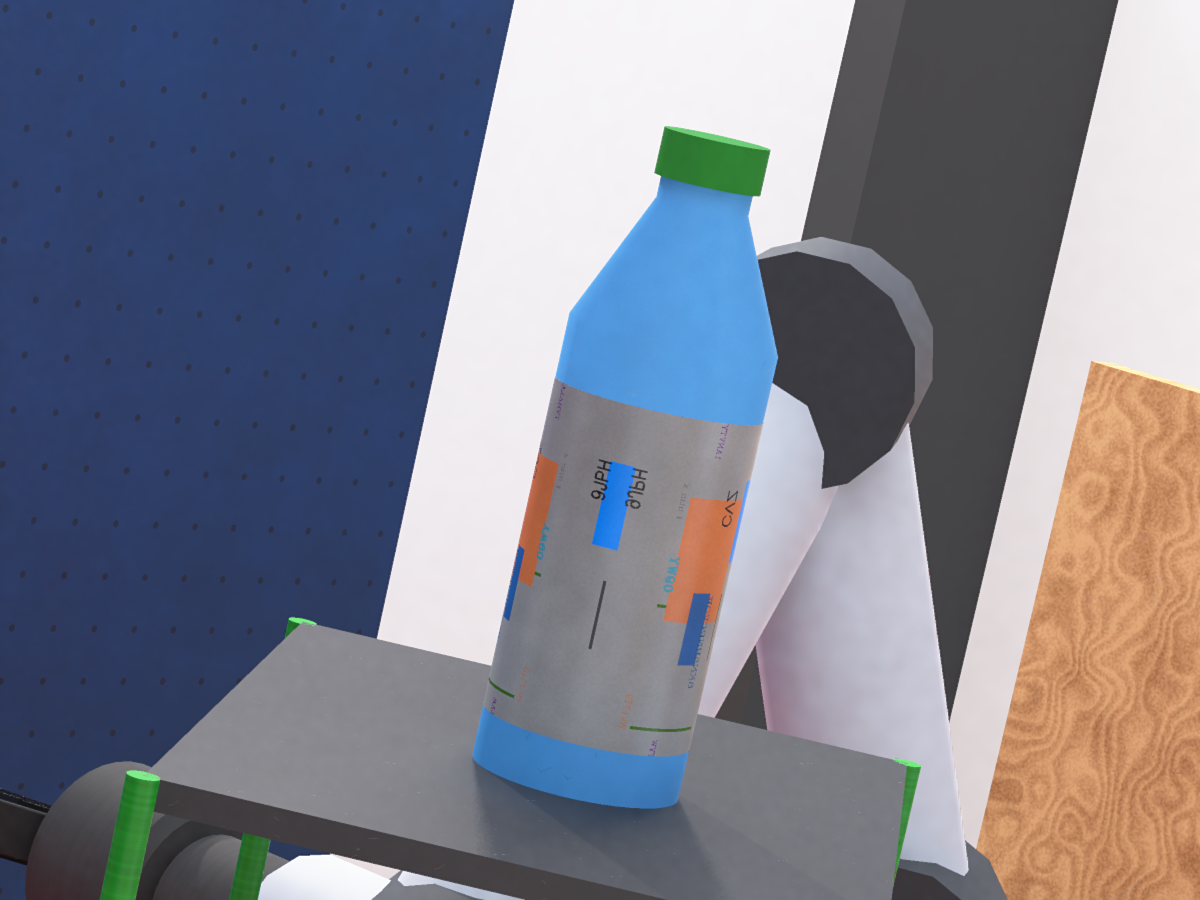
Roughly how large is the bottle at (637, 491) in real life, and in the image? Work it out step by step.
Actual size: about 18.5 cm
Edges: (570, 797), (717, 135)
Size in pixels = sqrt((717 - 570)^2 + (797 - 135)^2) = 678 px
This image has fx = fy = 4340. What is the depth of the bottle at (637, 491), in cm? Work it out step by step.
Depth = focal length * actual size / size in pixels = 4340 * 18.5 / 678 = 118.4 cm
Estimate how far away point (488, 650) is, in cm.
511.3
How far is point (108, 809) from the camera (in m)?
1.53
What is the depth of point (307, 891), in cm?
146.6
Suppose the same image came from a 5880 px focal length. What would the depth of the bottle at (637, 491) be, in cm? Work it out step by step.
Depth = focal length * actual size / size in pixels = 5880 * 18.5 / 678 = 160.4 cm
